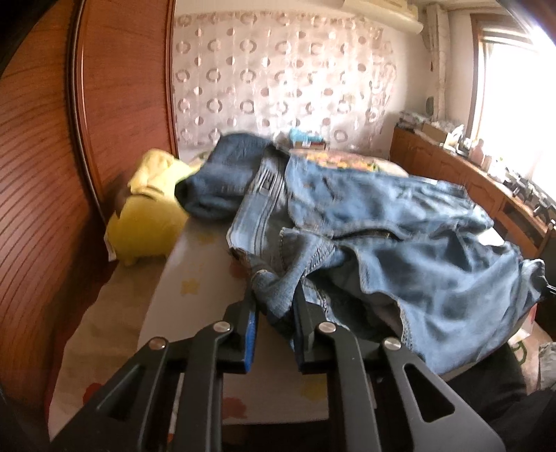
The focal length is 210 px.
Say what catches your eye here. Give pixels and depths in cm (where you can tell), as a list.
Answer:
- wooden headboard [42, 174]
- yellow plush toy [146, 212]: 43.2 cm
- white padded board [195, 278]: 21.0 cm

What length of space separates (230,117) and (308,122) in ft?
2.521

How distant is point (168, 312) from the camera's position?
0.571ft

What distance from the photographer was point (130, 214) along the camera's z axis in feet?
1.351

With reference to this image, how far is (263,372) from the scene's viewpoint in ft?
0.456

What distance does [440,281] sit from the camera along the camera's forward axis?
0.184 m

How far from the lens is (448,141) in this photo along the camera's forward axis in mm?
1263

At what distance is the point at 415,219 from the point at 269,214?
0.843 ft

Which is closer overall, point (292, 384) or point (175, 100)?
point (292, 384)

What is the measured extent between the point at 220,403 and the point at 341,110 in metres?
2.253

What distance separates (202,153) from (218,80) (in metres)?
0.940

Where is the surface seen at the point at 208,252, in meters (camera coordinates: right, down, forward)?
(-0.079, 0.025, 0.243)

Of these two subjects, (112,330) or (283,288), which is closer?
(283,288)

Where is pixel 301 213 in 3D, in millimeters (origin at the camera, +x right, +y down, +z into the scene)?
(33, -22, 270)

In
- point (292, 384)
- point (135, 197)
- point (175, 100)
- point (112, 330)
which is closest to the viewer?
point (292, 384)

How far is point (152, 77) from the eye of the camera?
68.2 centimetres

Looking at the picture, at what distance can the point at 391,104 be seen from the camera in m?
1.716

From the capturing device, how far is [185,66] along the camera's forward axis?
141.7 cm
